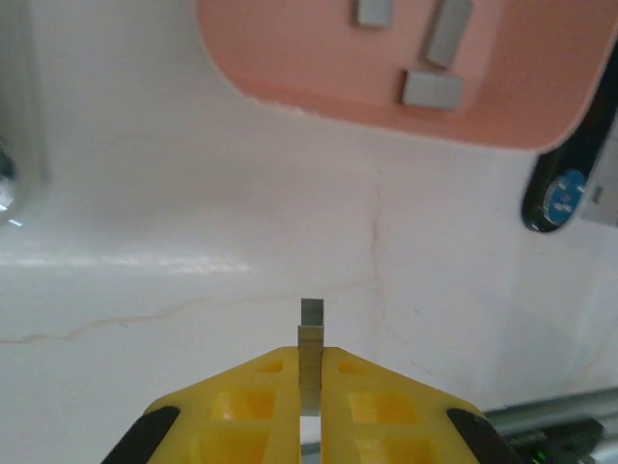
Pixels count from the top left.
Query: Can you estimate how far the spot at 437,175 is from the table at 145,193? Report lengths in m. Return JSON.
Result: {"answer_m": 0.122}
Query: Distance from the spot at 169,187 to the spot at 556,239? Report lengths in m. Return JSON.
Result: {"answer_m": 0.213}
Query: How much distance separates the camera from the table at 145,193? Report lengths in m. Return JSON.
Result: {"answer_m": 0.127}
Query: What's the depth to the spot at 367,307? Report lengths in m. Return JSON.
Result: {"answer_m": 0.182}
